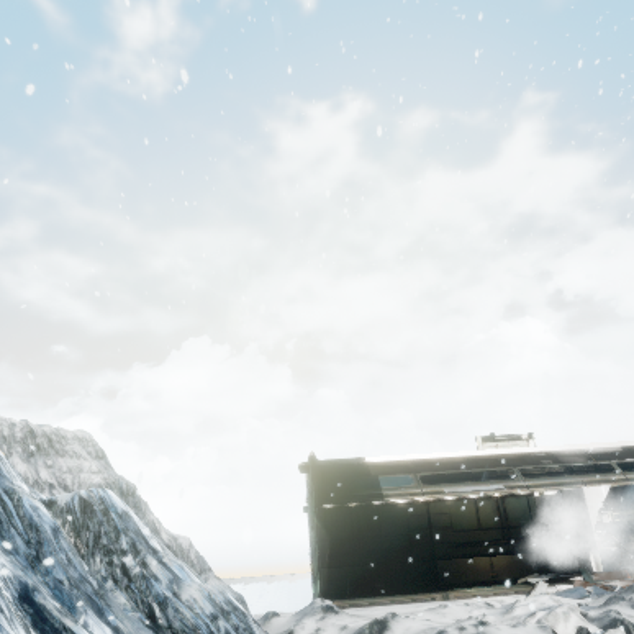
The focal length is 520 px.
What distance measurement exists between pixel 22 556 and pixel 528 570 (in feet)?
51.1

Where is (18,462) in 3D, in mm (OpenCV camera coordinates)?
(-5896, 2934, 10306)

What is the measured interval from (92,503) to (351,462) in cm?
1424

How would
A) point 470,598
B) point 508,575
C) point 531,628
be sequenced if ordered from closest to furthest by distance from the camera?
point 531,628, point 470,598, point 508,575

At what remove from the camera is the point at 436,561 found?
1635 centimetres

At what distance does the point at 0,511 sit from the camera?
6064 millimetres

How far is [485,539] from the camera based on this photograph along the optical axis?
16649 millimetres

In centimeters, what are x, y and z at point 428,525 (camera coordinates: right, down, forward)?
(360, 678, 1675)

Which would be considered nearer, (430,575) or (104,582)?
(104,582)

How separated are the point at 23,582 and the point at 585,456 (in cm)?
2039

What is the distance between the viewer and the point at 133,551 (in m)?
6.95

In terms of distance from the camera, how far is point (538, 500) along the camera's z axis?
1741 centimetres

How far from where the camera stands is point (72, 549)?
253 inches

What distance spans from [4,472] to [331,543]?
1178 cm

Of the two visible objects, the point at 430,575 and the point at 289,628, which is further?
the point at 430,575

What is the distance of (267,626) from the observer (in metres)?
12.8

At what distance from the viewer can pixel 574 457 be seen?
2018 cm

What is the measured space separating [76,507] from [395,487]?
1256 centimetres

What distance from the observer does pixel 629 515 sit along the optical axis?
25371mm

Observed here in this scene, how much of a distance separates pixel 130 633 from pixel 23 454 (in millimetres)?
6220

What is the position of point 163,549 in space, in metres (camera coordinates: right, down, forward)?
(-2.23, 3.40, 7.51)

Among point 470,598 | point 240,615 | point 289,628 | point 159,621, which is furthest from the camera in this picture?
point 470,598

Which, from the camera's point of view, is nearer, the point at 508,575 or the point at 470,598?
the point at 470,598
